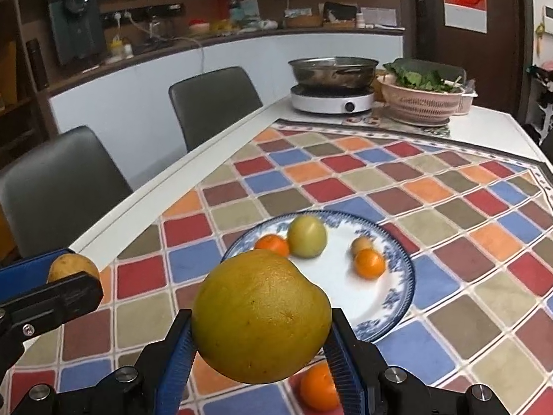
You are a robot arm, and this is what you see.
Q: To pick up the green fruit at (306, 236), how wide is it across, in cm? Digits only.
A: 4.5
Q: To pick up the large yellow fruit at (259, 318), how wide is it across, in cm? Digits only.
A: 4.5
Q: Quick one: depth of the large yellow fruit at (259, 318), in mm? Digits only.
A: 89
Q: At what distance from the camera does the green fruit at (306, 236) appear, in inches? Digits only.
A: 13.5
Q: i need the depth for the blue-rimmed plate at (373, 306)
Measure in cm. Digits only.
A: 28.6
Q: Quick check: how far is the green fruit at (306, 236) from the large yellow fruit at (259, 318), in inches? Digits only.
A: 10.2
